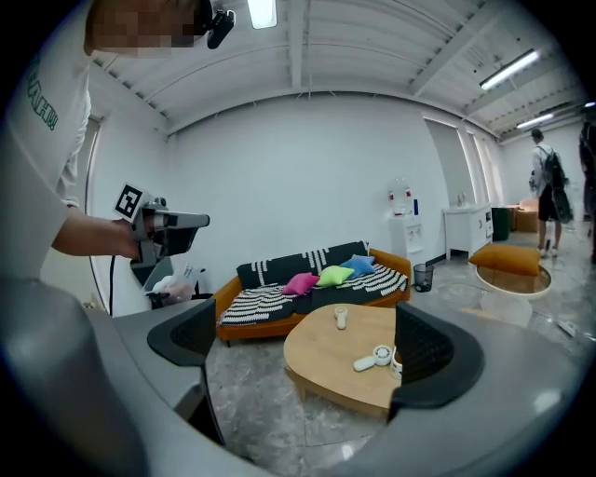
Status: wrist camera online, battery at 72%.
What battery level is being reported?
72%
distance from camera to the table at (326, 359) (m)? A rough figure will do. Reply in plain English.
The depth of the table at (326, 359) is 0.5 meters.
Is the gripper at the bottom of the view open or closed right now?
It's open.
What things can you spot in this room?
There's a sofa with colorful pillows, a wooden coffee table holding small white items, a water dispenser, a trash bin, a white cabinet, an orange cushion and some people.
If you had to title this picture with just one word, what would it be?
Lounge
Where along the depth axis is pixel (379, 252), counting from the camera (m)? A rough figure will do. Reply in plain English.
Pixel (379, 252) lies at roughly 1.4 meters from the camera.
